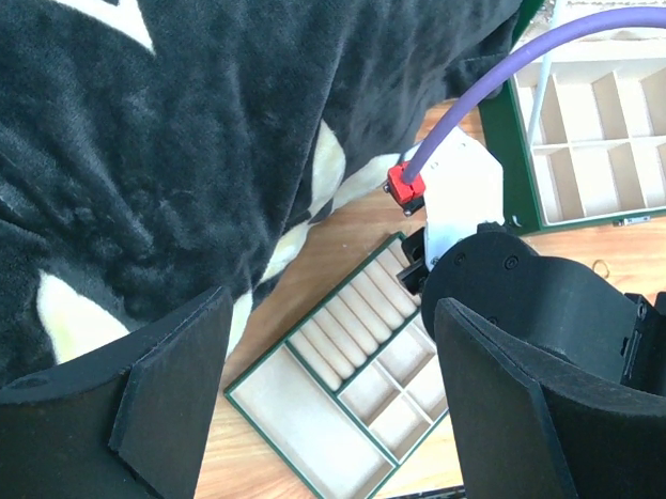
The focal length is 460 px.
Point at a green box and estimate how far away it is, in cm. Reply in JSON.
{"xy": [346, 424], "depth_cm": 41.6}
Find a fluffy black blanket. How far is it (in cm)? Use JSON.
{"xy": [126, 129], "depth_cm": 22.9}
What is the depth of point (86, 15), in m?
0.220
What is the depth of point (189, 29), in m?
0.234
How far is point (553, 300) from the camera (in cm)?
16.8
